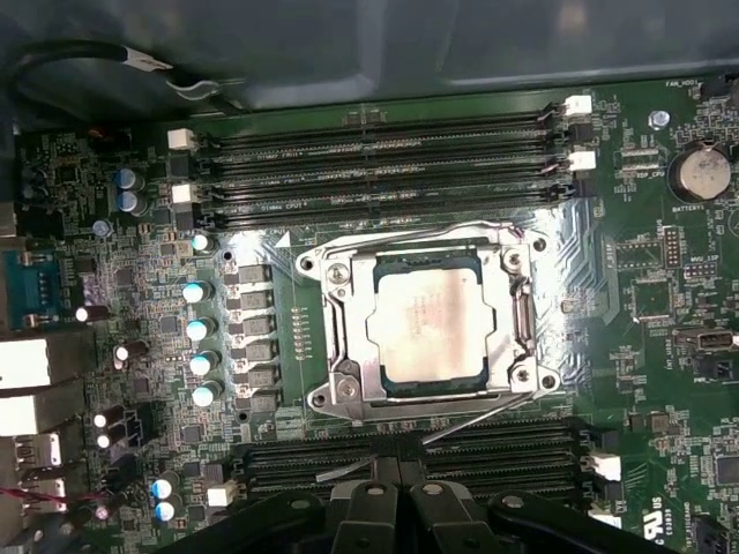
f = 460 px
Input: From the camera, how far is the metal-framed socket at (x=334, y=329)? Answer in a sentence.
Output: Its depth is about 0.185 m.
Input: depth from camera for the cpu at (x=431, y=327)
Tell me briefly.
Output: Maybe 0.181 m.
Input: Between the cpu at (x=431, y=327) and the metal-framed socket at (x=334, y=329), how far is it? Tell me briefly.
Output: Just about 0.039 m.
